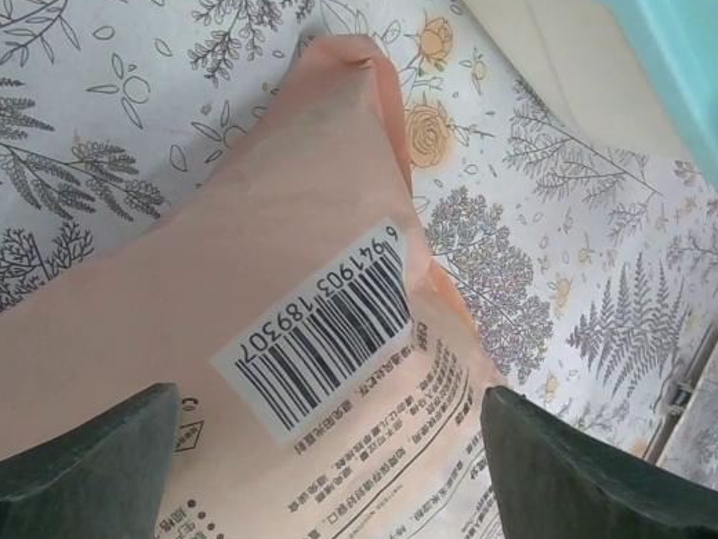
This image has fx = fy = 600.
Is there more horizontal room between the light-teal plastic litter box at pixel (704, 72) and the right edge of the photo than between it and the left edge?
Answer: No.
From the middle of the image, which direction, left or right, should a sideways sweep go so that it meets the light-teal plastic litter box at pixel (704, 72) on its way to the border?
Answer: Right.
